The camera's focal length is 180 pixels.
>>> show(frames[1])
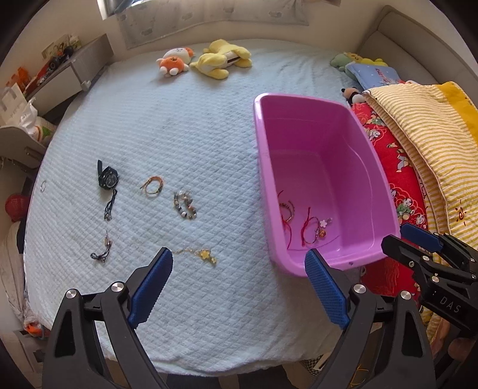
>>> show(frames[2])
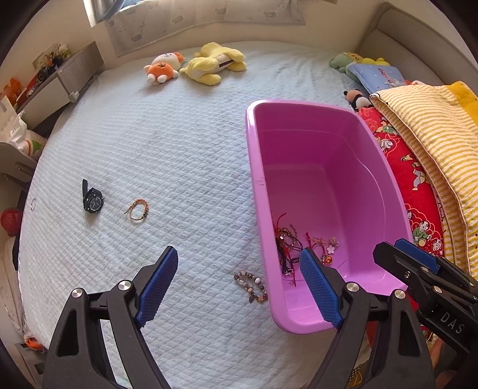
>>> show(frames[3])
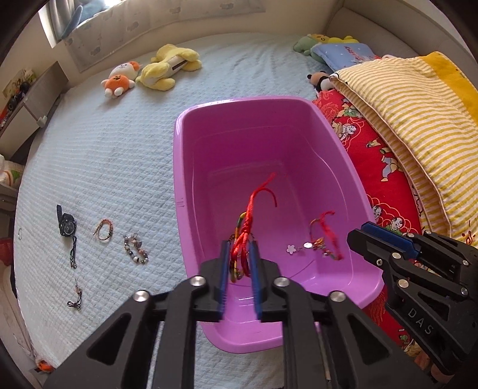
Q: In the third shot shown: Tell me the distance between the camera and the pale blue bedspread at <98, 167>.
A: It's 429mm away.
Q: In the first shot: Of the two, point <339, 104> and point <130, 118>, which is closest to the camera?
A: Point <339, 104>.
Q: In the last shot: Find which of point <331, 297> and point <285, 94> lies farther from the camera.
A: Point <285, 94>, it's more distant.
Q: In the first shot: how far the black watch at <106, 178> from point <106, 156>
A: They're about 132mm apart.
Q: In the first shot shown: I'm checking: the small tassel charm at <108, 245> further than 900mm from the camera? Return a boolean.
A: false
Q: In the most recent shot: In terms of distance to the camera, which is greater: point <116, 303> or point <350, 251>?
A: Farther: point <116, 303>
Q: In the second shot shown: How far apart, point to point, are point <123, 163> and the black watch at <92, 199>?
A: About 142mm apart.
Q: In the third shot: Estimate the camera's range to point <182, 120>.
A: That's 258mm.
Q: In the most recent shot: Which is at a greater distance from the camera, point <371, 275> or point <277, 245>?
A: It would be point <277, 245>.
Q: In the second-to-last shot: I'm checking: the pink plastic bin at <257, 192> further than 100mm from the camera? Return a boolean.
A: true
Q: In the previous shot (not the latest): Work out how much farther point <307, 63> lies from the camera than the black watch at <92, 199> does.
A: That's about 335mm.
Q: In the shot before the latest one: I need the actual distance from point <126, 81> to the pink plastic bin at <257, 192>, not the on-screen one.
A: Estimated: 905mm.
